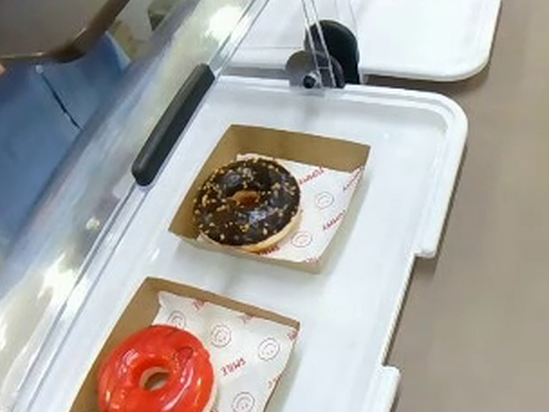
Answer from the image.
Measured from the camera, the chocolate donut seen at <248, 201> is 55.0 cm away.
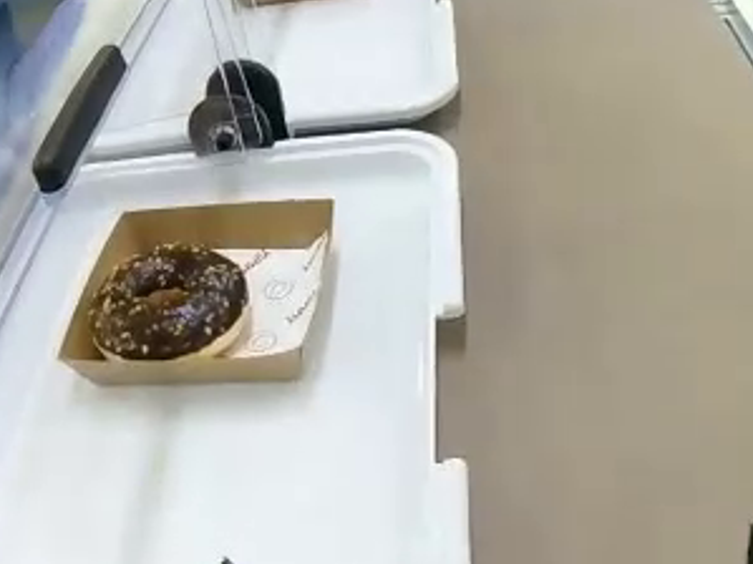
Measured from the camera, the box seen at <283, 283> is 54.2 cm away.
